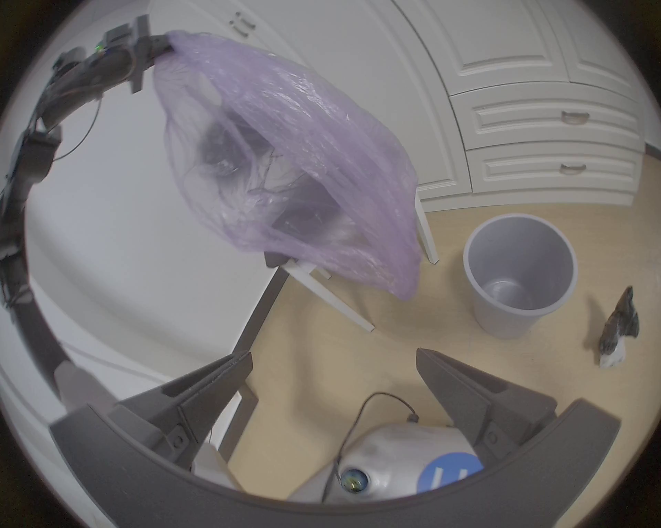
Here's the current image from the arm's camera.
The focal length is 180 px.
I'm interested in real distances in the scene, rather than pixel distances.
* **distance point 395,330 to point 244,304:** 0.802 metres
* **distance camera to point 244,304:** 0.940 metres
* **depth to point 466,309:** 0.438 metres
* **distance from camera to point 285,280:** 1.135 metres
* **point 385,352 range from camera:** 0.521 metres
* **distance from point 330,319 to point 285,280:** 0.507 metres
